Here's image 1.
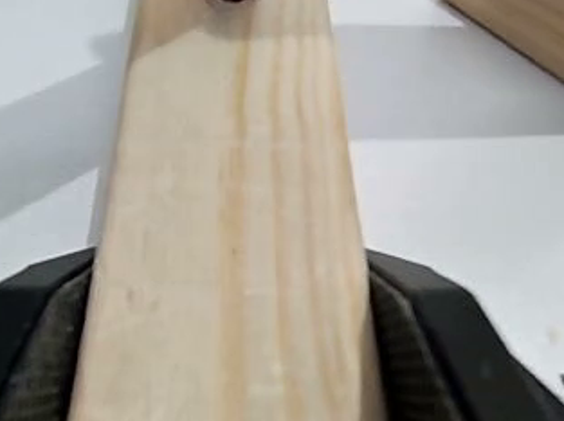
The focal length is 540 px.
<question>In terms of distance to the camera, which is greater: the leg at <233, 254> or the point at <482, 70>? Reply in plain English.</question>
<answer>I think the point at <482, 70>.</answer>
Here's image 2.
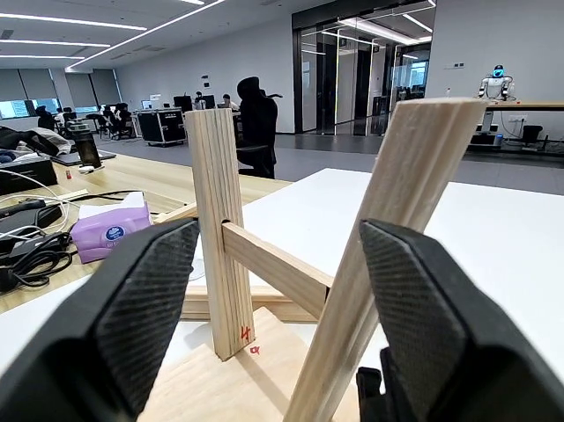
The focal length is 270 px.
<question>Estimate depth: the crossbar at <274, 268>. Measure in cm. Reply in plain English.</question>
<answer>Around 15.5 cm.</answer>
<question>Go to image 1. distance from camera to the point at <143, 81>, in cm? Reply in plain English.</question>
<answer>About 10.2 cm.</answer>
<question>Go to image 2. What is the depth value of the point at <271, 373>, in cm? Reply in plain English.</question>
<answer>About 22.6 cm.</answer>
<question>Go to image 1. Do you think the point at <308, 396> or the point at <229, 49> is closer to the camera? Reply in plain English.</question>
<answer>The point at <308, 396> is closer to the camera.</answer>
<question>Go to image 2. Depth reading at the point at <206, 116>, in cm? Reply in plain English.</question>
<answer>The camera is 16.6 cm from the point at <206, 116>.</answer>
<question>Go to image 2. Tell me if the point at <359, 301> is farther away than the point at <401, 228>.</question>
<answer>yes</answer>
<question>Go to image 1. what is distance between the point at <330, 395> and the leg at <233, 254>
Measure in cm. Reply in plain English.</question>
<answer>Straight line: 2.5 cm.</answer>
